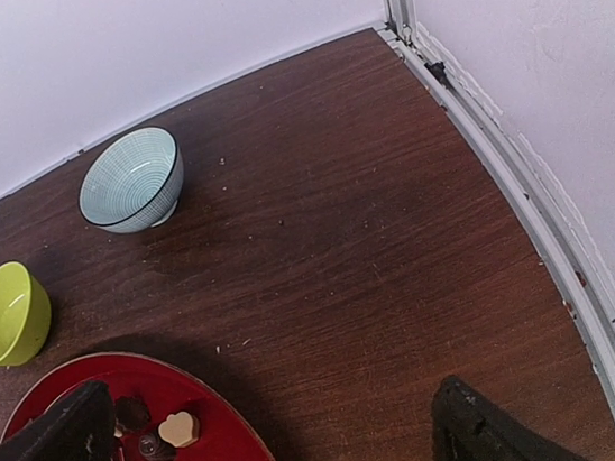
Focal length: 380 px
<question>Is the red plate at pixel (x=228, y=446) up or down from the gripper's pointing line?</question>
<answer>You'd move down.</answer>
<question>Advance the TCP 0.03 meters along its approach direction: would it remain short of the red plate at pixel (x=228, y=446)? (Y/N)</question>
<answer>Y</answer>
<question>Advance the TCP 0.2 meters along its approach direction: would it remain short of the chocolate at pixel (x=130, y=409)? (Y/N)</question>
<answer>N</answer>
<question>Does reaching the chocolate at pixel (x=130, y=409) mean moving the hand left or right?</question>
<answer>left</answer>
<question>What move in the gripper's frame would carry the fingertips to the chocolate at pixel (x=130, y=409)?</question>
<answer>The gripper should go 0.104 meters to the left, 0.157 meters down and 0.101 meters forward.</answer>
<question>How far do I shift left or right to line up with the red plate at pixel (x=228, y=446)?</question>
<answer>About 1 inch to the left, I think.</answer>
